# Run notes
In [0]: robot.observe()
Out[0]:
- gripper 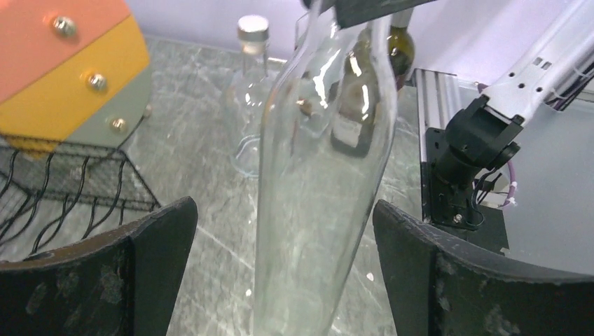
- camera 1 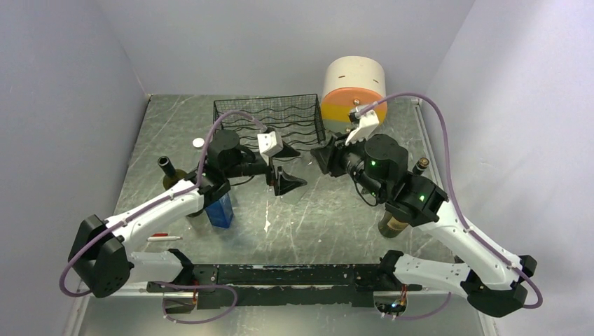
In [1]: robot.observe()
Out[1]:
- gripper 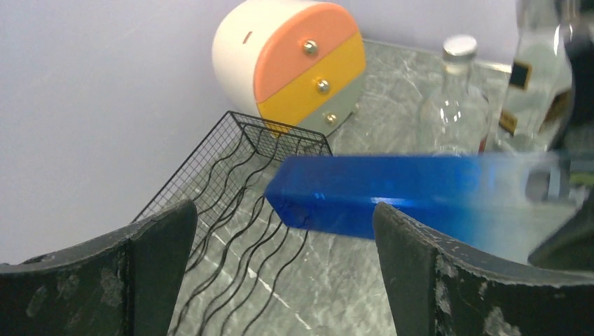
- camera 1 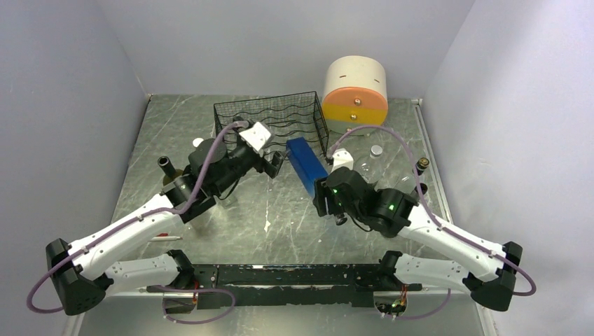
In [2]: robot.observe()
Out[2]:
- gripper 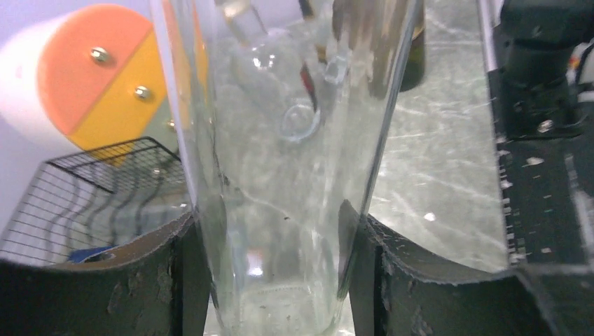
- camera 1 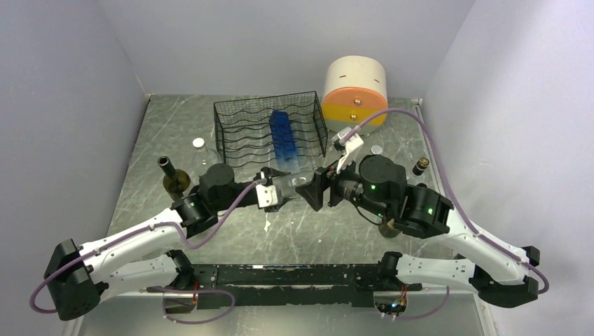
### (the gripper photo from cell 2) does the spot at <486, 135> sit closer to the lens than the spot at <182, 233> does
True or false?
False

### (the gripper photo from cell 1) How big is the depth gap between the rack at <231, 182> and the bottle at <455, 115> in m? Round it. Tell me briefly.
Around 0.25 metres deeper.

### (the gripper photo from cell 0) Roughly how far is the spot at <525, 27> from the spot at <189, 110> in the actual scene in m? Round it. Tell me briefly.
Straight line: 0.65 metres.

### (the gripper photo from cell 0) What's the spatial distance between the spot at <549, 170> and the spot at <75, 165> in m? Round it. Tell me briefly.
Roughly 0.76 metres.

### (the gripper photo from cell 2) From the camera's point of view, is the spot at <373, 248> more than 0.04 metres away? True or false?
True

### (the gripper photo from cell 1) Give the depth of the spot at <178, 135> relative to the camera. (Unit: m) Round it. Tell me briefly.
Around 0.62 metres.

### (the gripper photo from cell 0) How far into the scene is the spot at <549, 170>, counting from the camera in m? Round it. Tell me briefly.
Close to 0.53 metres.

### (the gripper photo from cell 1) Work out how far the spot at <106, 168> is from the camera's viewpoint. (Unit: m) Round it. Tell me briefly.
About 0.55 metres from the camera.

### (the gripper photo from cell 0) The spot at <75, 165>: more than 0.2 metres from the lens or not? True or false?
True

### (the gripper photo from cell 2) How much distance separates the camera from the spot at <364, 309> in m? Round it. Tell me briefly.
Looks like 0.10 metres.

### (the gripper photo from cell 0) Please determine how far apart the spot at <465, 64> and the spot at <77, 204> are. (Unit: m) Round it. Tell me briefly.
Best guess: 0.77 metres.

